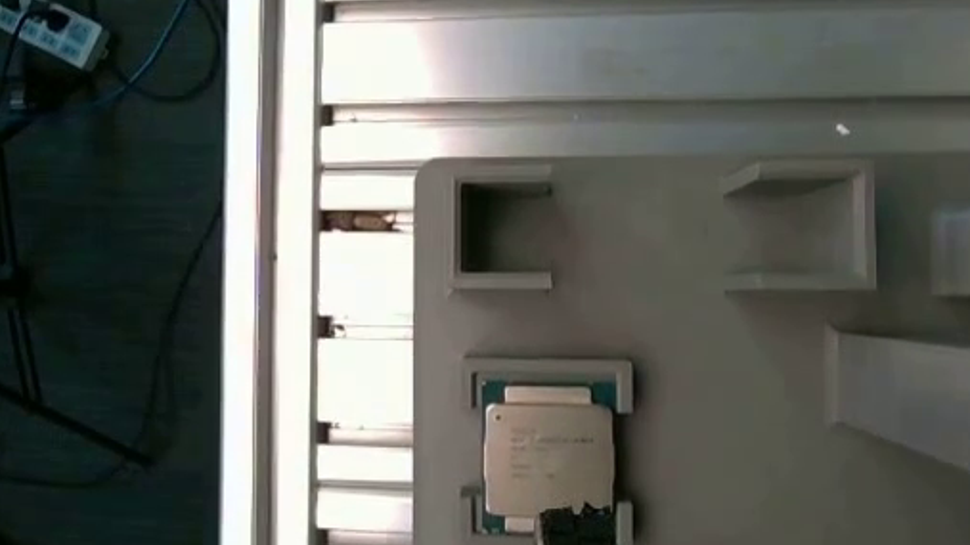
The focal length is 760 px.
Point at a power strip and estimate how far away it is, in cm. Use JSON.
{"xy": [79, 43], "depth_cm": 114.5}
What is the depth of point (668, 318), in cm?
26.2
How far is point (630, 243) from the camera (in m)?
0.26
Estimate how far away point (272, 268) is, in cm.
29.0
